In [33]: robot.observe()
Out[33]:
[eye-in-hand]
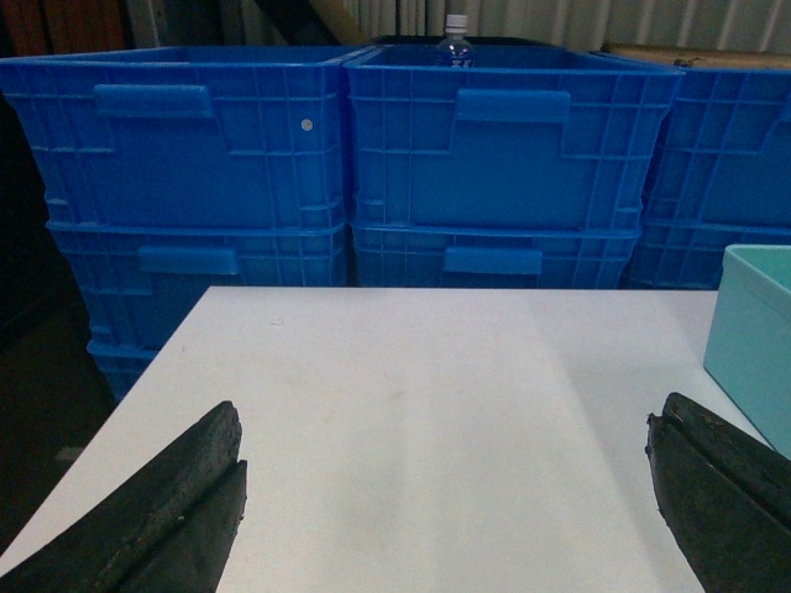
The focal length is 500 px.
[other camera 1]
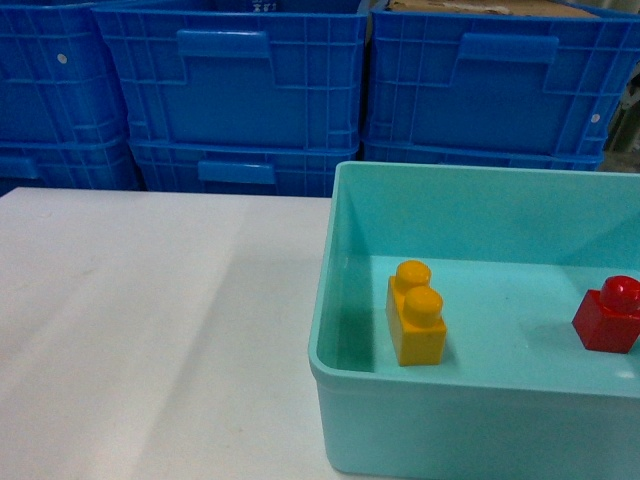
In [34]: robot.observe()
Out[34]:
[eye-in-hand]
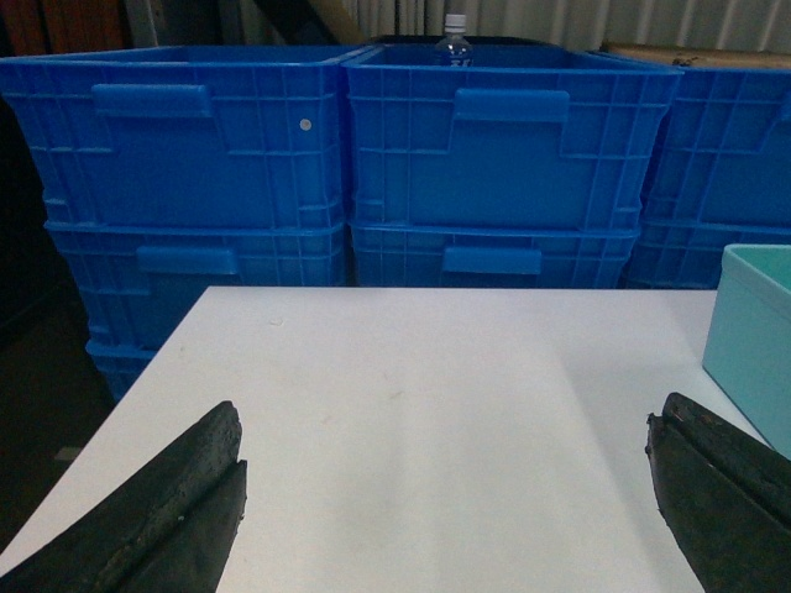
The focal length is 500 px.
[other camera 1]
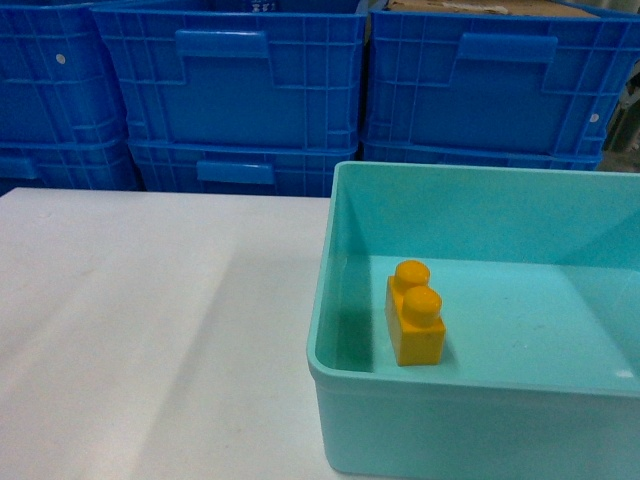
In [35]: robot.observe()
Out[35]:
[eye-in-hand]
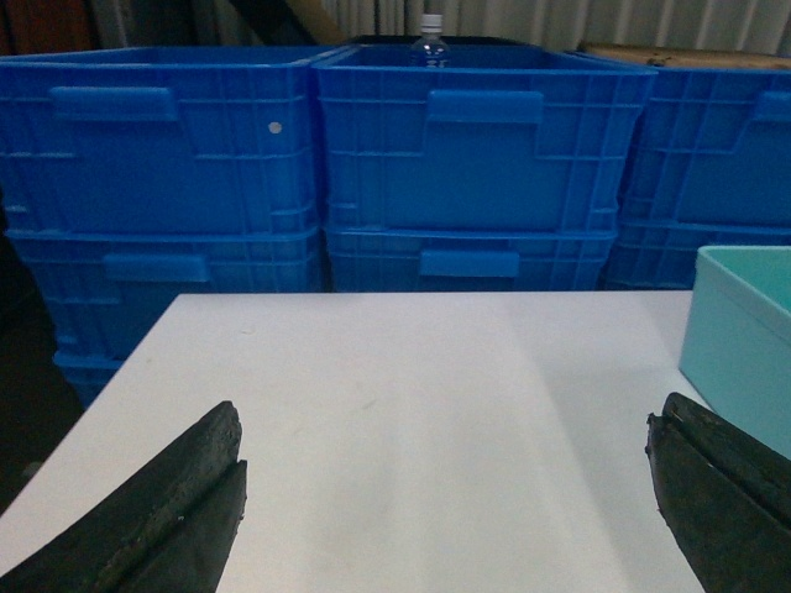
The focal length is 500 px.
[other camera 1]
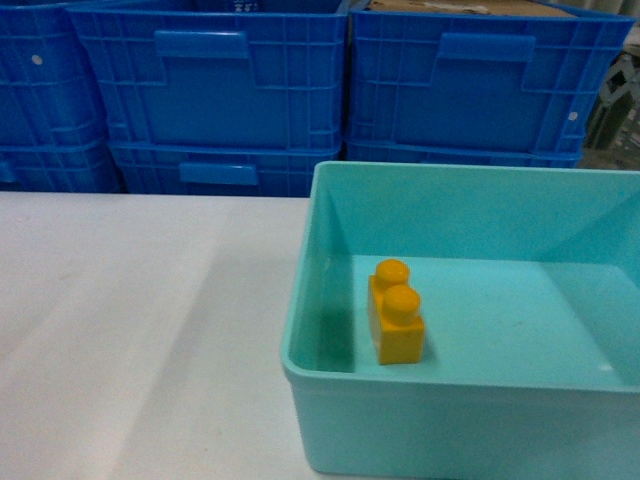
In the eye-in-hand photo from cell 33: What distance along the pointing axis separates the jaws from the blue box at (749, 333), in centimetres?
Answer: 21.8 cm
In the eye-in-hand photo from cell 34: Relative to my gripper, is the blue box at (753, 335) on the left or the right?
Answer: right
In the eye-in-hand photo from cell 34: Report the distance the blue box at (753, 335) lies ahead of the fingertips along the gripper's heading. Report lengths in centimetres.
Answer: 21.1 cm
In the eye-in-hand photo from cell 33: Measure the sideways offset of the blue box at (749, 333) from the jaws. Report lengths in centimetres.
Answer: right 23.5 cm
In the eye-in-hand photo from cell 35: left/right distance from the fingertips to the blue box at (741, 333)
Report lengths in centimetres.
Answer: right 21.2 cm
